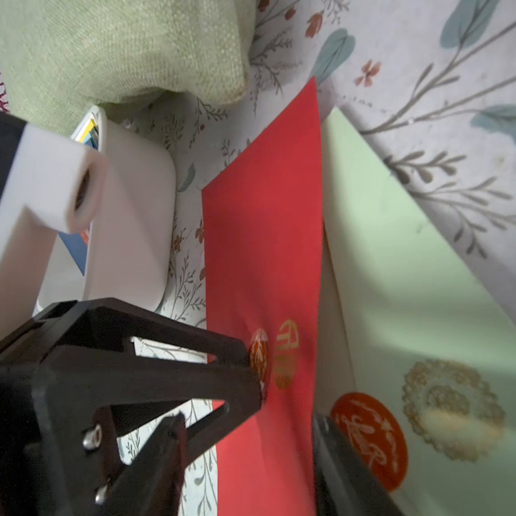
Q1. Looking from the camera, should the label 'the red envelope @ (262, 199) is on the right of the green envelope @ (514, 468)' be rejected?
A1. yes

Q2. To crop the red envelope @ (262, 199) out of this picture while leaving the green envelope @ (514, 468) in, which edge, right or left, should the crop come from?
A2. left

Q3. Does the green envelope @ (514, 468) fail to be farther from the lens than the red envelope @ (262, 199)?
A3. yes

